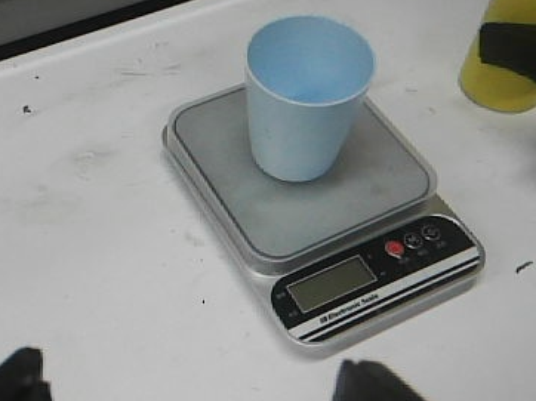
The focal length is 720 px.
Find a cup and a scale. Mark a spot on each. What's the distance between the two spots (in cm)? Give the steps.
Cup: at (311, 64), depth ≈ 45.7 cm
Scale: at (347, 252), depth ≈ 45.7 cm
Offset in the image plane ≈ 12.0 cm
Depth offset = 45.7 - 45.7 = 0.0 cm
Distance = √(offset in the image plane² + depth offset²) = √(12.0² + 0.0²) = 12.0 cm
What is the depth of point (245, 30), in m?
0.615
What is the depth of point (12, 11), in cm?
56.5
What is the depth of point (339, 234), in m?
0.450
